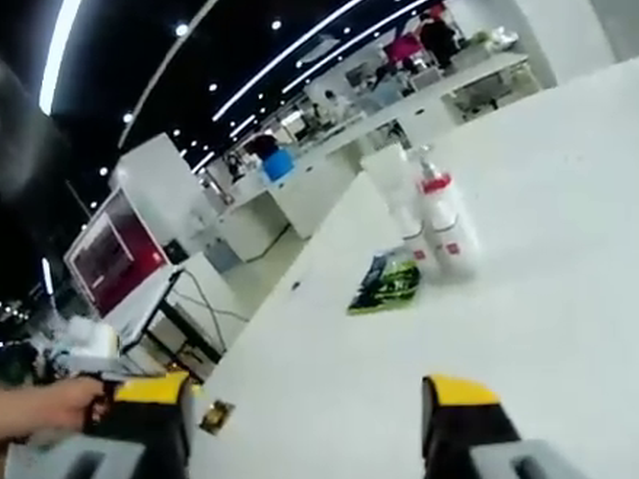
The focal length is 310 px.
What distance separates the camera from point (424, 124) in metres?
2.151

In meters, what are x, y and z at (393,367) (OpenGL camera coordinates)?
(0.085, -0.144, -0.315)

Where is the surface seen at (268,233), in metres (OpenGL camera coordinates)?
(-0.667, 0.078, -3.978)

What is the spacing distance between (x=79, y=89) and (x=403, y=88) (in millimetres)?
4062

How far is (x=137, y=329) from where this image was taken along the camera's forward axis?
0.444 metres

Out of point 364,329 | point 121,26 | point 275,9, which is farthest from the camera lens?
point 275,9

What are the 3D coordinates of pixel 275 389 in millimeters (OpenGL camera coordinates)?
(-61, -215, -397)

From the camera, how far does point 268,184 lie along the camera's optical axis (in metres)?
3.303

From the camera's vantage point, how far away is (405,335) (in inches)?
13.69

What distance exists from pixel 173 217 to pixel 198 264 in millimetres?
2612

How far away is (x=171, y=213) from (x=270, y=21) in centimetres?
318.3

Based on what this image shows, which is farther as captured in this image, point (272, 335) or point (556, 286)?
point (272, 335)

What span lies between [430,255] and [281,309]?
13.51 inches

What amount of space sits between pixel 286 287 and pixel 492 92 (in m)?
3.181

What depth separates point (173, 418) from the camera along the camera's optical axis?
74 millimetres

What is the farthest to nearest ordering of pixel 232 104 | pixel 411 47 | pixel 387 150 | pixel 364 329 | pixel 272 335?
pixel 232 104, pixel 411 47, pixel 272 335, pixel 364 329, pixel 387 150

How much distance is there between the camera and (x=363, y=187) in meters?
1.019

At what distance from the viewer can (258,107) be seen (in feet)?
16.532

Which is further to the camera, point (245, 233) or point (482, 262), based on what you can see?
point (245, 233)

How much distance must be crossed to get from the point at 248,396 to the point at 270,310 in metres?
0.237

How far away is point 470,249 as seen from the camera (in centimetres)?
34.7

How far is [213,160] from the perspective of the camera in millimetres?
4838

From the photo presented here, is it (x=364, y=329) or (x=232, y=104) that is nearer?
(x=364, y=329)
